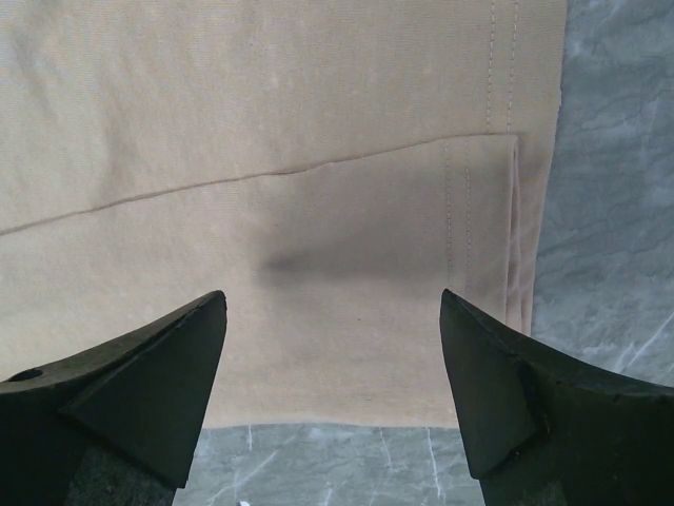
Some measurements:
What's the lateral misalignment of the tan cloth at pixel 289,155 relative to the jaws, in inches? It comes to 0.6 in to the left.
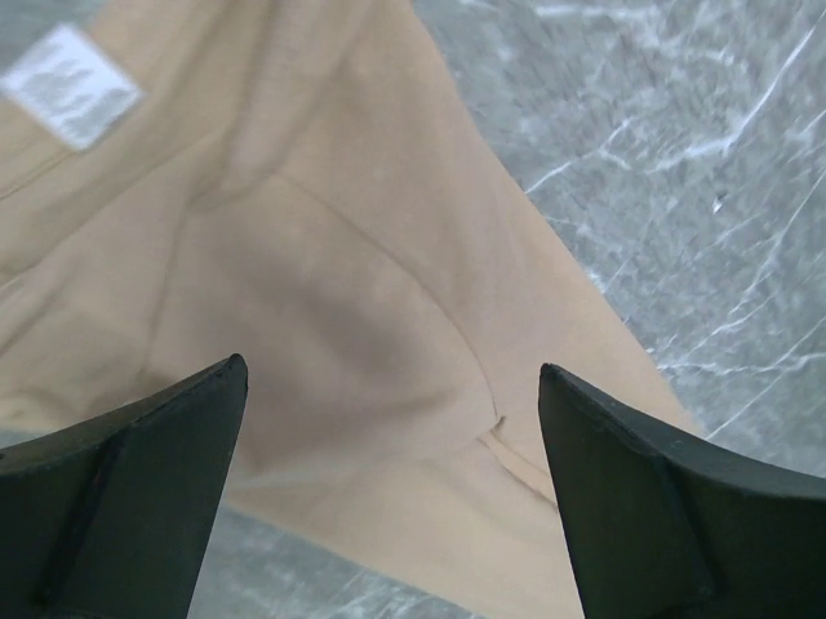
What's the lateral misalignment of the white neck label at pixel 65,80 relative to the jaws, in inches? It comes to 4.6 in to the left.
